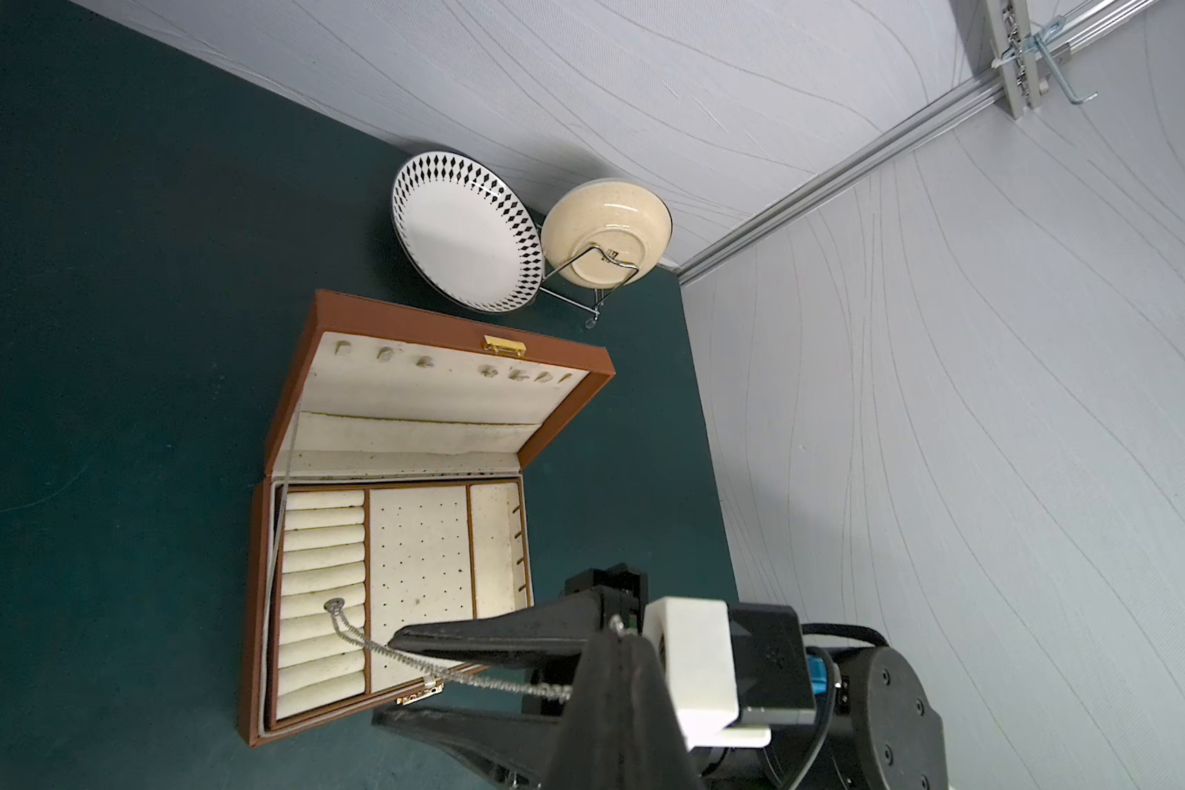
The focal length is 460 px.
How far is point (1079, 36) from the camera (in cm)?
55.4
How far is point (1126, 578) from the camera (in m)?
0.512
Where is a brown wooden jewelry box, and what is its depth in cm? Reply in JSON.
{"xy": [424, 403], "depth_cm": 38.0}
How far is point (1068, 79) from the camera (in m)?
0.582
